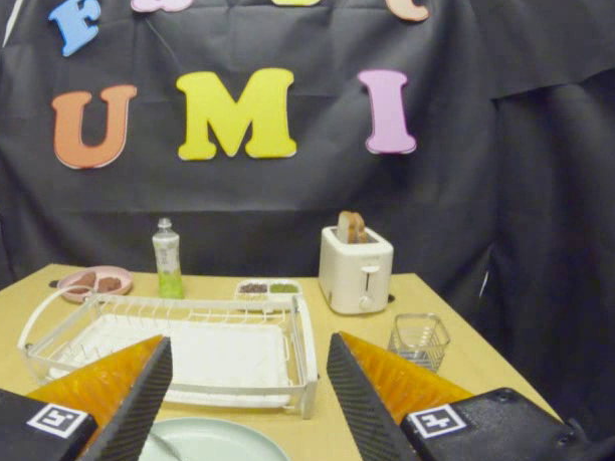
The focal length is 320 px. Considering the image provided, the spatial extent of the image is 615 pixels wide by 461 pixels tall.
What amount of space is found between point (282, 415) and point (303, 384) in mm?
60

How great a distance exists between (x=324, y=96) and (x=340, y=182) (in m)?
0.307

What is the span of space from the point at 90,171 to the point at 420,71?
1.136 metres

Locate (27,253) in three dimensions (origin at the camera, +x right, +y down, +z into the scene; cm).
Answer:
(-94.5, 10.9, 79.8)

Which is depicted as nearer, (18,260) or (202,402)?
(202,402)

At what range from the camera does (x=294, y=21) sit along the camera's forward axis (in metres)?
0.848

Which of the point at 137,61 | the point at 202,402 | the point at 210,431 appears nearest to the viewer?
the point at 210,431

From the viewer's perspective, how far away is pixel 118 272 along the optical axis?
2.564ft

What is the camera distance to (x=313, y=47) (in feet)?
2.883

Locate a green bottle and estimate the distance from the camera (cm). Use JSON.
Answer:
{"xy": [167, 258], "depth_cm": 67.5}

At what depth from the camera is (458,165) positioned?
0.997 meters

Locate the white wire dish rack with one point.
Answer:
[176,349]

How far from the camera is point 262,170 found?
0.927 meters

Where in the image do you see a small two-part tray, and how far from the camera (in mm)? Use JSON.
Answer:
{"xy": [267, 287], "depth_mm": 805}

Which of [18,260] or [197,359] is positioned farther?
[18,260]

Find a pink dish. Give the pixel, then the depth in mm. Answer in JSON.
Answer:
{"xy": [104, 283], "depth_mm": 704}

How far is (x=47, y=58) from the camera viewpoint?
695 mm

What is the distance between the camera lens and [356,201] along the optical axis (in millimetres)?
978

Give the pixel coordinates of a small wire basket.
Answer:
[418,340]

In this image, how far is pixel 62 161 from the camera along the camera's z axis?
791mm

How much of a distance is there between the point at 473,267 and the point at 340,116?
2.508 ft

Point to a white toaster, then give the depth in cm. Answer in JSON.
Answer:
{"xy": [355, 270], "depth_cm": 64.7}

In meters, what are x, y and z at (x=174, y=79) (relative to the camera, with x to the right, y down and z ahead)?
(-0.392, -0.532, 0.829)
